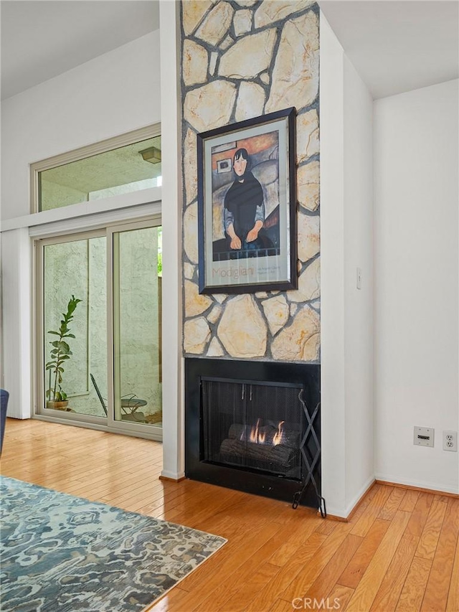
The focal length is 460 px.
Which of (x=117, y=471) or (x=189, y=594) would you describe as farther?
(x=117, y=471)

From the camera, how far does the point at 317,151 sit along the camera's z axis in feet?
8.26

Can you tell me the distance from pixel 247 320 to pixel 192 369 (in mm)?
513

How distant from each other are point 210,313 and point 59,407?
8.62 ft

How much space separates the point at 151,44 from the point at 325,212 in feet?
8.18

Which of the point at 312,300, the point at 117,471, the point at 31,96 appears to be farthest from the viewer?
the point at 31,96

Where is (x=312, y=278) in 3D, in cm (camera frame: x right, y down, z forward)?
(45, -15, 253)

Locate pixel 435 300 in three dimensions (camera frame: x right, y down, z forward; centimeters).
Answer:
(120, -3, 270)

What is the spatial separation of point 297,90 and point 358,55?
36 centimetres

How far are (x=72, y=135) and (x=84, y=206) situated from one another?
78 centimetres

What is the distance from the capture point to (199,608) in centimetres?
164

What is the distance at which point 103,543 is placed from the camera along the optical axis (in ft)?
6.89

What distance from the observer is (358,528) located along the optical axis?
7.39ft

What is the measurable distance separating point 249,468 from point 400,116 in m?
2.29

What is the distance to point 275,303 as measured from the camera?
2.66 metres

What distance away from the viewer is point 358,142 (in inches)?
103

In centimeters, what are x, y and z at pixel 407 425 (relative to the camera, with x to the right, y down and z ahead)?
(106, 72, 278)

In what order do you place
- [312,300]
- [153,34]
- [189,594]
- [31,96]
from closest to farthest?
[189,594], [312,300], [153,34], [31,96]

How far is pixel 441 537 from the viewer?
7.04 feet

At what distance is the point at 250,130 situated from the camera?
2752mm

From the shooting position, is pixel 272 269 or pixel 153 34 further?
pixel 153 34

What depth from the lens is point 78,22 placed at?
12.3 feet
